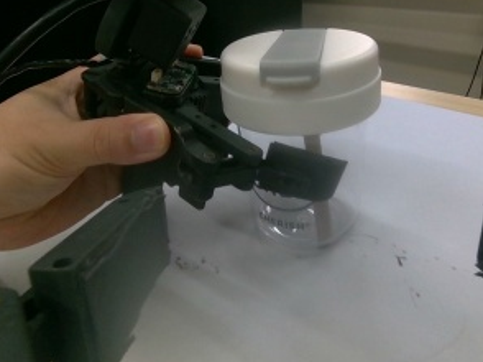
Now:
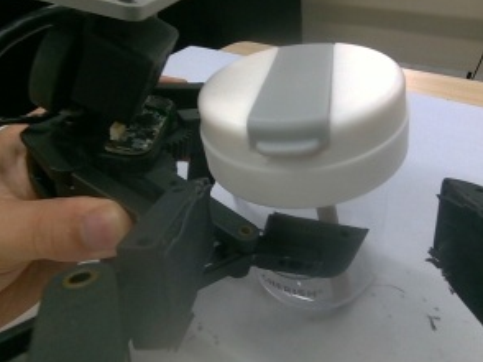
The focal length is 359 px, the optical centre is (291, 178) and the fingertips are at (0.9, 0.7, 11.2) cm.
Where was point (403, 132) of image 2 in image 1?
[376, 84]
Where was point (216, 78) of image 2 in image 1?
[234, 42]
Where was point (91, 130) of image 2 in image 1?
[135, 76]
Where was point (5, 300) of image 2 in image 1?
[51, 211]
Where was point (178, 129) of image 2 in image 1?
[198, 89]
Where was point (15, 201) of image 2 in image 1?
[74, 120]
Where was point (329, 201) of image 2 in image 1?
[316, 129]
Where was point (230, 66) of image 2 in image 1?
[245, 36]
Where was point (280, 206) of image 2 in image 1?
[279, 133]
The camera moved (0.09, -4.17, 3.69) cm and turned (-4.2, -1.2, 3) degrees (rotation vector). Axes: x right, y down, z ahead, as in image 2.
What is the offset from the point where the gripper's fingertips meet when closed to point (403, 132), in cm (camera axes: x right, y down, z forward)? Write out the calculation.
Same point in image 1: (376, 84)
Lens distortion: small
Without the rotation = (376, 84) rotated by (4.2, 1.2, -3) degrees = (380, 50)
Parallax in y = 50 - 132 = -82 px
Pixels from centre = 50 - 178 = -128 px
Depth = (focal length · move down - pixels from centre · move ahead) / parallax = (359 · (-4.17) - (-128) · 3.69) / (-82) = (-1497.03 - (-472.32)) / (-82) = -1024.71 / (-82) = 12.5 cm
Right of the camera = (x - centre x) · depth / focal length = (403 - 291) · 12.5 / 359 = 3.9 cm
Down from the camera = (y - centre y) · depth / focal length = (132 - 178) · 12.5 / 359 = -1.6 cm
Offset = (right, down, depth) - fingertips = (3.9, -1.6, 12.5) - (0.9, 0.7, 11.2) = (3.0, -2.3, 1.3) cm
Between the fingers? no
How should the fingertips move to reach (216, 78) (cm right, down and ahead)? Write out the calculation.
Same point in image 1: (234, 42)
Lens distortion: small
Without the rotation = (234, 42) rotated by (4.2, 1.2, -3) degrees = (232, 15)
Parallax in y = 15 - 78 = -63 px
Pixels from centre = 15 - 178 = -163 px
Depth = (focal length · move down - pixels from centre · move ahead) / parallax = (359 · (-4.17) - (-163) · 3.69) / (-63) = (-1497.03 - (-601.47)) / (-63) = -895.56 / (-63) = 14.2 cm
Right of the camera = (x - centre x) · depth / focal length = (216 - 291) · 14.2 / 359 = -3.0 cm
Down from the camera = (y - centre y) · depth / focal length = (78 - 178) · 14.2 / 359 = -4.0 cm
Offset = (right, down, depth) - fingertips = (-3.0, -4.0, 14.2) - (0.9, 0.7, 11.2) = (-3.9, -4.7, 3.0) cm
Between the fingers? no
